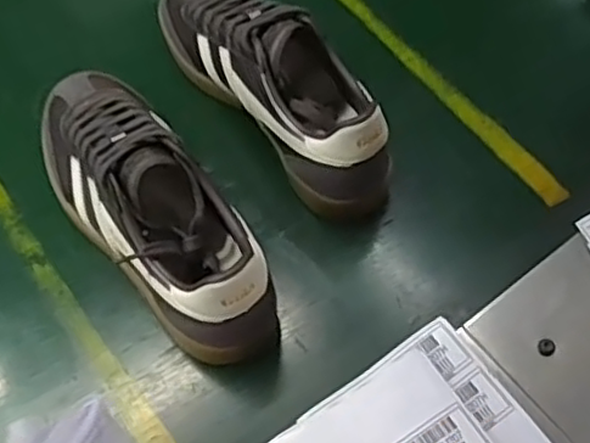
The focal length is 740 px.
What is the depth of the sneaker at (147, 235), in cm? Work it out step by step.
Edge pixels: (51, 88), (267, 353)
Real size across the view ≈ 23.7 cm
Apparent size = √((267 − 51)² + (353 − 88)²) = 342 px
Depth = focal length × real size / apparent size = 740 × 23.7 / 342 = 51.3 cm
